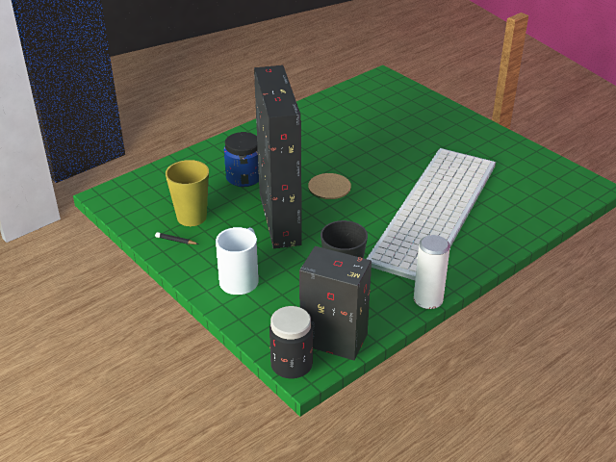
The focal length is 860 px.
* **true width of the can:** 0.05 meters.
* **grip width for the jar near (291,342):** 0.07 meters.
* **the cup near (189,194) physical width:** 0.07 meters.
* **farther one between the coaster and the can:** The coaster.
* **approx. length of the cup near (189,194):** 0.13 meters.
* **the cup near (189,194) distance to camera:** 1.67 meters.
